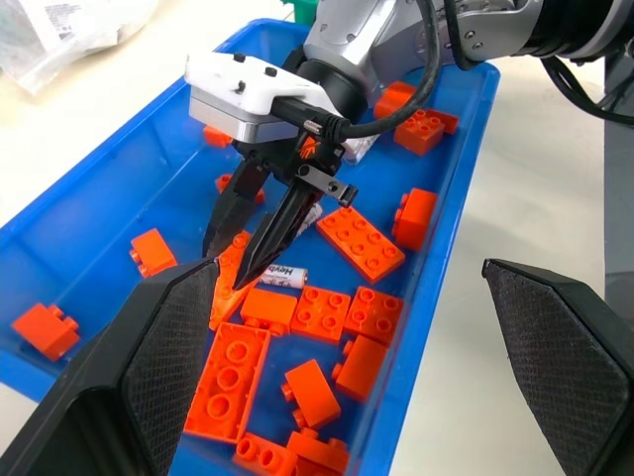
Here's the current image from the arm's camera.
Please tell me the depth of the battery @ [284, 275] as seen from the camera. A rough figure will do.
249 millimetres.
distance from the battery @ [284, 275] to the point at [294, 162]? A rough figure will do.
75 millimetres.
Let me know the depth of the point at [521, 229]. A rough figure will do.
286 millimetres.
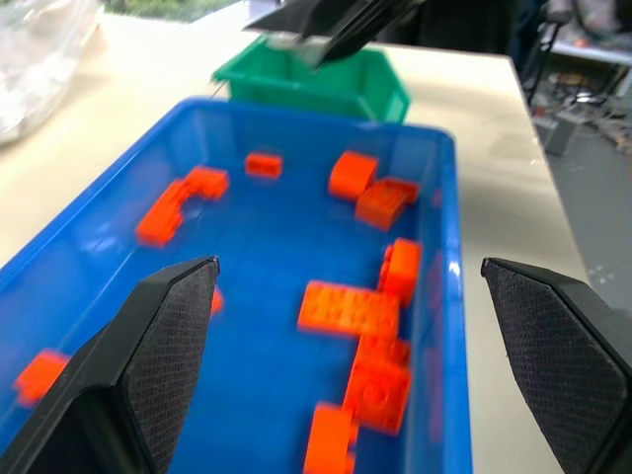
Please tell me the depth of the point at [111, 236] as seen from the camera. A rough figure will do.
263 millimetres.
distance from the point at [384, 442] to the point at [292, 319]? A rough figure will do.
89 millimetres.
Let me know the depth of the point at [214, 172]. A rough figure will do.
333 millimetres.
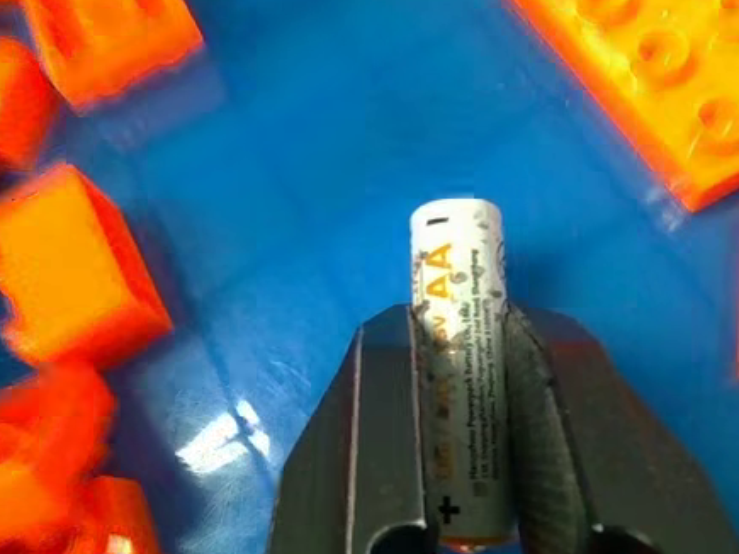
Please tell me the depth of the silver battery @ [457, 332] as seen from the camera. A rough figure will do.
90 millimetres.
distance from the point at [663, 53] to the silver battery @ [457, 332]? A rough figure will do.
70 millimetres.
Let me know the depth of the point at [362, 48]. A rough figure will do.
143 millimetres.
